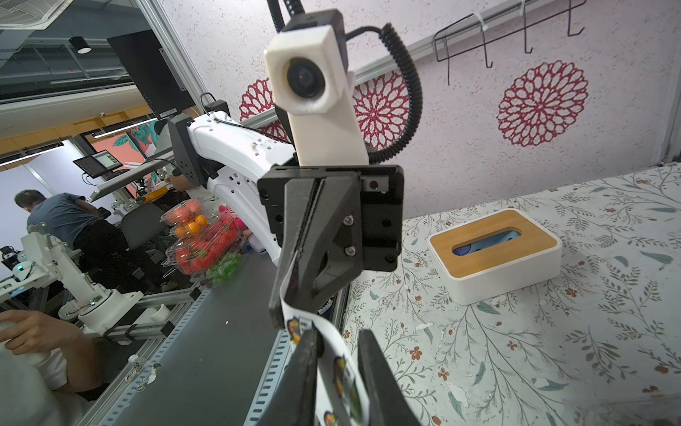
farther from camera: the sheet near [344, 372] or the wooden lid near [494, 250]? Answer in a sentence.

Depth comparison of the sheet near [344, 372] and the wooden lid near [494, 250]: the farther is the wooden lid.

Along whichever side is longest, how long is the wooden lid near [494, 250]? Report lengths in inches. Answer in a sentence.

Based on the photo, the length of the wooden lid near [494, 250] is estimated at 6.7 in.

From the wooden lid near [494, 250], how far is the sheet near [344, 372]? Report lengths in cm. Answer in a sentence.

As the crow flies, the wooden lid near [494, 250] to the sheet near [344, 372] is 42.2 cm.

